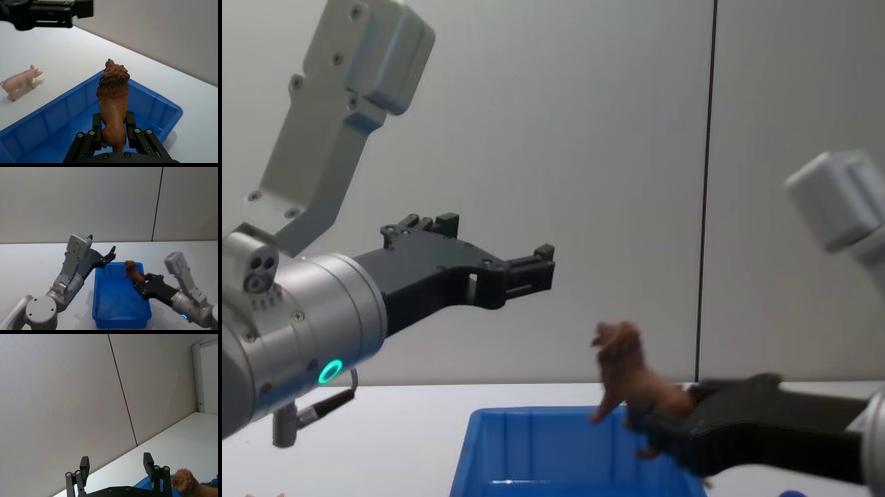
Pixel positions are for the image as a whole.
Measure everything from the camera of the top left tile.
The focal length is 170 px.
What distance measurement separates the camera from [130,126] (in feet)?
0.51

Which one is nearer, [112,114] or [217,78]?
[112,114]

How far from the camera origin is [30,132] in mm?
261

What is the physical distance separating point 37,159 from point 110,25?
1.544 ft

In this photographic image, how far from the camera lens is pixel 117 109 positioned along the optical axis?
16.1cm

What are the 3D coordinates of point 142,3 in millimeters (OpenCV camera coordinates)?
(100, -231, 479)

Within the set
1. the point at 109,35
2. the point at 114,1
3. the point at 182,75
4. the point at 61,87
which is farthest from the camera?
the point at 109,35

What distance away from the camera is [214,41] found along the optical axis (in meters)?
0.40

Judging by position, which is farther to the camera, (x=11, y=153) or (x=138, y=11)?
(x=138, y=11)

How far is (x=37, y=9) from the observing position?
146 millimetres

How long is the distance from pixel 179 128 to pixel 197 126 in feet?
0.13

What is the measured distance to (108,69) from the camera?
169mm

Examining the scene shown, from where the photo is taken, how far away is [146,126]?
1.086 ft

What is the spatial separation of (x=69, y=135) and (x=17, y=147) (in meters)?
0.08

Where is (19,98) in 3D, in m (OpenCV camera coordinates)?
(-0.207, 0.040, 0.382)

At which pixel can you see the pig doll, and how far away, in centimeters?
(19, 82), 35.9 centimeters

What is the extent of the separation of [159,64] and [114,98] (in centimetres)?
38.4

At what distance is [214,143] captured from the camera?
31.2 centimetres
